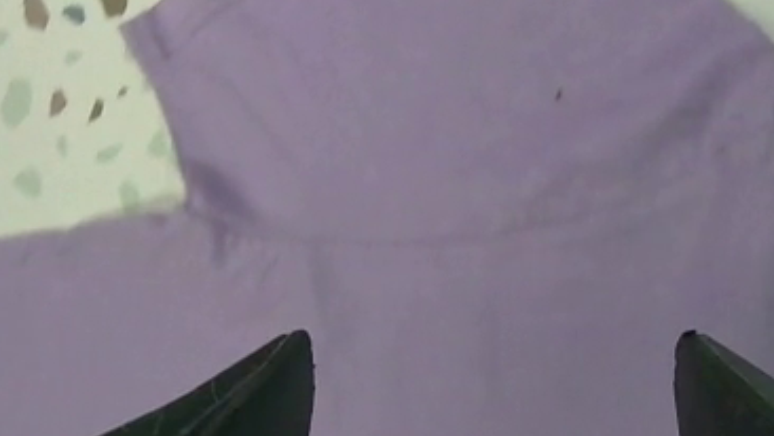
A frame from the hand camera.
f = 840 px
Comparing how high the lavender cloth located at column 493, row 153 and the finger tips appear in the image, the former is higher.
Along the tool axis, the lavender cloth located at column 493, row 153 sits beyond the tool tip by 5.3in.
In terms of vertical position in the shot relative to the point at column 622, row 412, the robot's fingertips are further up.
